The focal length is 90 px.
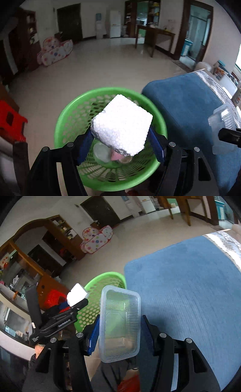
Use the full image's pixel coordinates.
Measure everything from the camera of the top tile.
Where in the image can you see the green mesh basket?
[67, 108]

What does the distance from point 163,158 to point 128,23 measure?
15.911ft

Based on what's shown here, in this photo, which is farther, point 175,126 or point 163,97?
point 163,97

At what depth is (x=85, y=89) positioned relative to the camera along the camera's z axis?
1.22m

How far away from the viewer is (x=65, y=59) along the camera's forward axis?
196.9 centimetres

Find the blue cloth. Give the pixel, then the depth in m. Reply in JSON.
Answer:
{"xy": [188, 108], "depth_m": 0.202}

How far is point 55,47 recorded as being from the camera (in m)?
1.66

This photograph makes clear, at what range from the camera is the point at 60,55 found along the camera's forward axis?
6.138 ft

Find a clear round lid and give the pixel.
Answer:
[101, 152]

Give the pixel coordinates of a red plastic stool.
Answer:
(10, 120)

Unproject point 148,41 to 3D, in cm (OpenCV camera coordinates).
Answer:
(102.1, -221.2, 268.6)

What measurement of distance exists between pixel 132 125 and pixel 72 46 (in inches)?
127.27

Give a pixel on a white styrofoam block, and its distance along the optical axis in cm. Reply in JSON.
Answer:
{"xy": [122, 125], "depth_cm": 8.8}

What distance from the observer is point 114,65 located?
1.68 metres

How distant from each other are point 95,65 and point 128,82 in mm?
821

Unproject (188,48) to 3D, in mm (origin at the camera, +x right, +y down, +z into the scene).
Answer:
(2535, -2036, 2308)

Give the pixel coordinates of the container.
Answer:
(222,120)

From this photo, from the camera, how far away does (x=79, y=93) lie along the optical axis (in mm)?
1176

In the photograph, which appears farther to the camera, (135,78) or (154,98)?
(135,78)

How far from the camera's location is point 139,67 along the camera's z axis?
1.65 metres

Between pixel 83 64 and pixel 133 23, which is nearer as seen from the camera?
pixel 83 64

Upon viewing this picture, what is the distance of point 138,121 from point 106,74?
1481 mm

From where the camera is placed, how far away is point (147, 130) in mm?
92
